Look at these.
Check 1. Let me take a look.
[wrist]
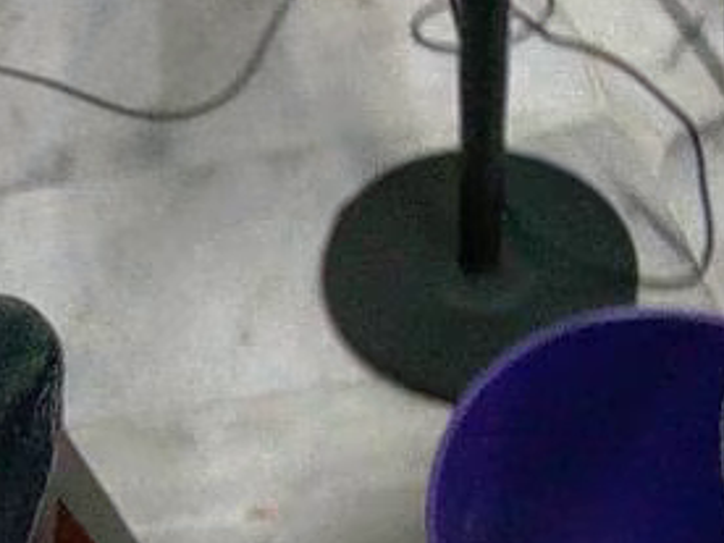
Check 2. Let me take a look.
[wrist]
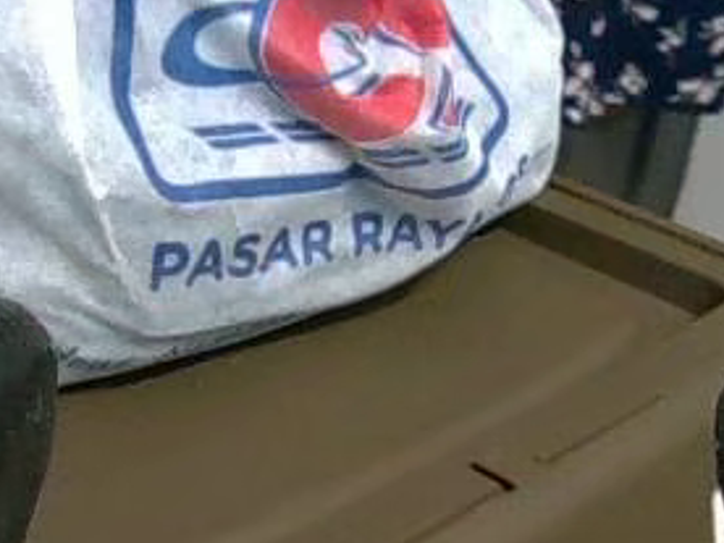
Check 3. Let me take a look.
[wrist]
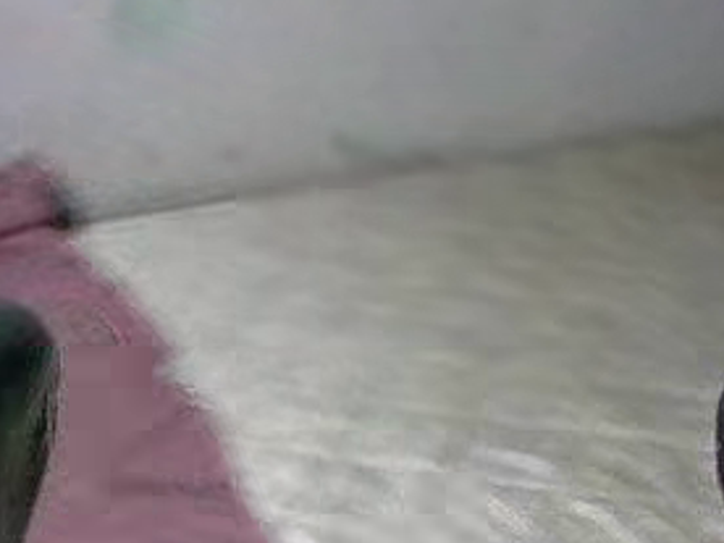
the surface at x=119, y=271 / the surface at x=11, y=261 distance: 122 millimeters
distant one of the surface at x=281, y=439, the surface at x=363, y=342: the surface at x=363, y=342
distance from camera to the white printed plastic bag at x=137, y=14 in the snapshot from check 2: 294 millimeters
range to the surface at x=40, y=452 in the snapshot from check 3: 100 millimeters
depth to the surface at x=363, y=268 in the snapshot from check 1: 988 millimeters
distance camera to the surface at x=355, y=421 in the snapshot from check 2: 317 millimeters
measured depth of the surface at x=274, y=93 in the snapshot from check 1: 1144 millimeters
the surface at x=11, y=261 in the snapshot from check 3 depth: 1143 millimeters
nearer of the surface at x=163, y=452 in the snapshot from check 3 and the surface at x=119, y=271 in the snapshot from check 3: the surface at x=163, y=452 in the snapshot from check 3
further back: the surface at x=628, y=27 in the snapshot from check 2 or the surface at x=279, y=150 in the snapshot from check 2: the surface at x=628, y=27 in the snapshot from check 2
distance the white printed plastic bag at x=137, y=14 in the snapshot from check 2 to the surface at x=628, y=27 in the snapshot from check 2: 953 millimeters
